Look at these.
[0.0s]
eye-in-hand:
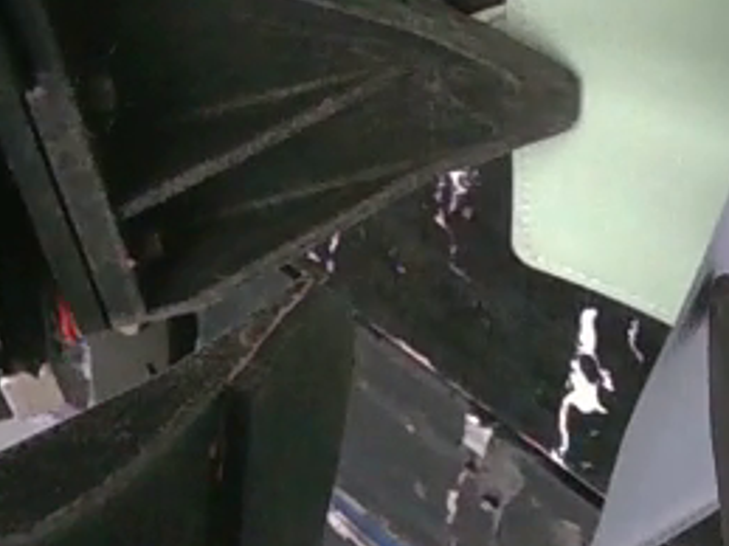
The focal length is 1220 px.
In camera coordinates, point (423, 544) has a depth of 13.3 inches.
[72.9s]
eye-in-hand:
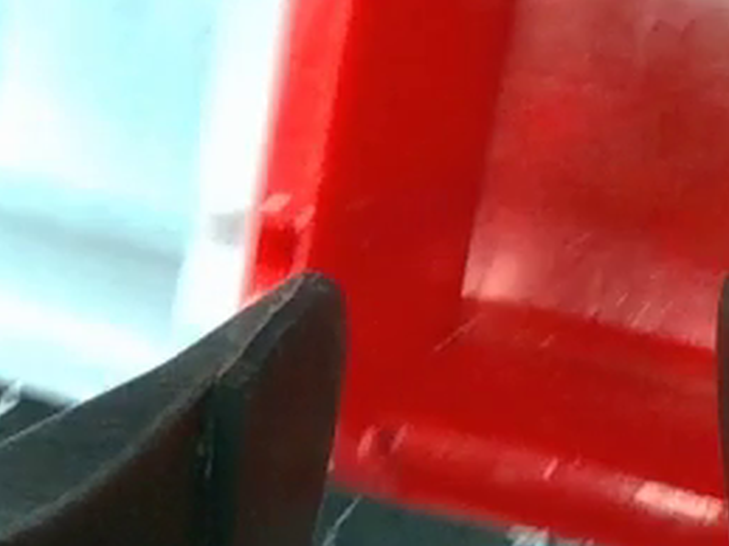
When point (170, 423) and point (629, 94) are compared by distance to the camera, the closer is point (170, 423).
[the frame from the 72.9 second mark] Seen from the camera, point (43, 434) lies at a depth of 4.0 inches.
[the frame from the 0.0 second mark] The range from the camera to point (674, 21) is 7.5 inches.
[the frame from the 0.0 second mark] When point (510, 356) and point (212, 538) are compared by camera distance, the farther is point (510, 356).
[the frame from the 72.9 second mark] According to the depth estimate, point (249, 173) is 7.2 inches from the camera.
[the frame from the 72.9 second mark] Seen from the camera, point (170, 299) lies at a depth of 10.2 inches.
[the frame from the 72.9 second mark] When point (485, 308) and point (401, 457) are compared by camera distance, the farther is point (485, 308).
